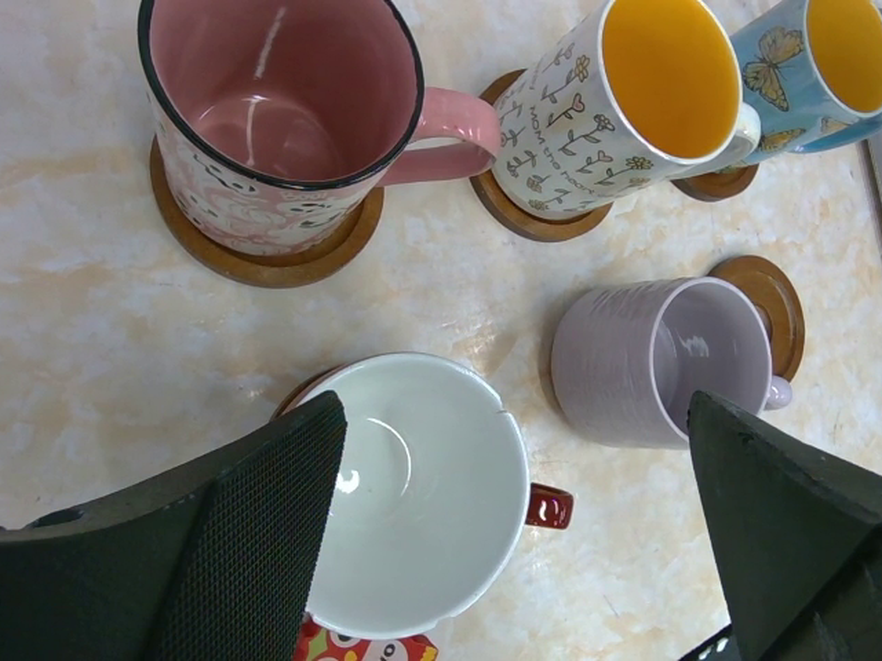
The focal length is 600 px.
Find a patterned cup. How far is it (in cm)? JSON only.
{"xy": [593, 157], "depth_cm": 28.4}
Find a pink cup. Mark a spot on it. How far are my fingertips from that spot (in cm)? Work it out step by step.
Where the fingertips would meet: at (515, 408), depth: about 14.9 cm
Pink cup: at (292, 99), depth: about 29.0 cm
Forward = object depth - fingertip depth = 29.0 - 14.9 = 14.1 cm
Right of the fingertips: about -10.9 cm
Down from the fingertips: about -13.2 cm
Distance = sqrt(forward^2 + right^2 + down^2) = sqrt(14.1^2 + (-10.9)^2 + (-13.2)^2) = 22.2 cm
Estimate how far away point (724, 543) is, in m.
0.124
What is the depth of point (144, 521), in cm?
7.1
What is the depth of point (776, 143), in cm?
38.1
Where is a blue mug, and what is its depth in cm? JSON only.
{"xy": [812, 69], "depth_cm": 32.6}
